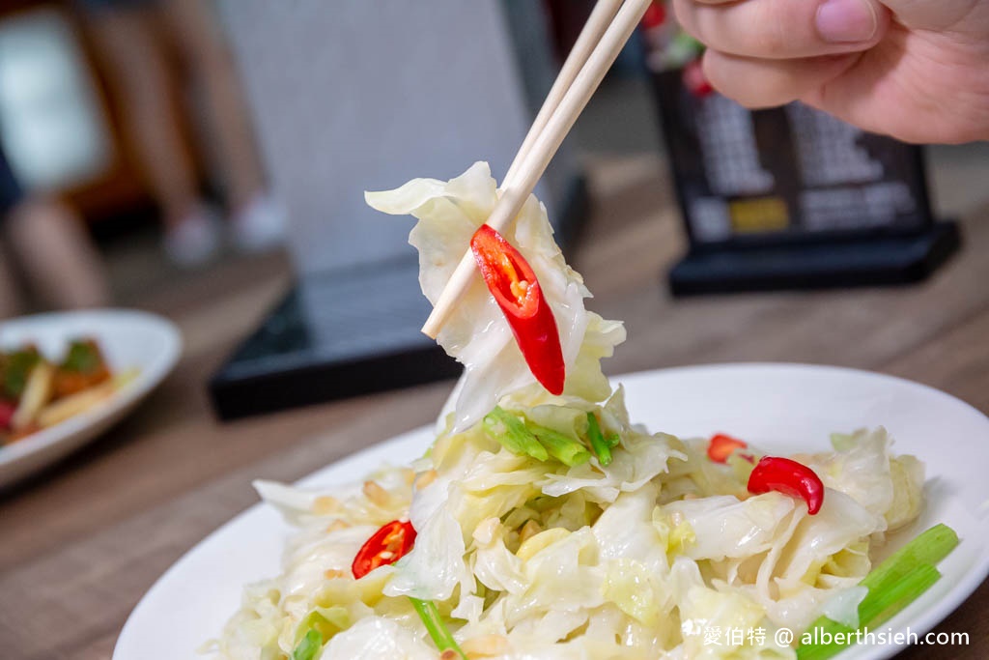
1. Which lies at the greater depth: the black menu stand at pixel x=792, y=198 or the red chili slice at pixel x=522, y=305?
The black menu stand
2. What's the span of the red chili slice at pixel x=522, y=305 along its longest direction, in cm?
Around 5.2 cm
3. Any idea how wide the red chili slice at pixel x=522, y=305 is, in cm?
Around 1.2 cm
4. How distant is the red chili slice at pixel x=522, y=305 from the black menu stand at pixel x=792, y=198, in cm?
Around 27.5 cm
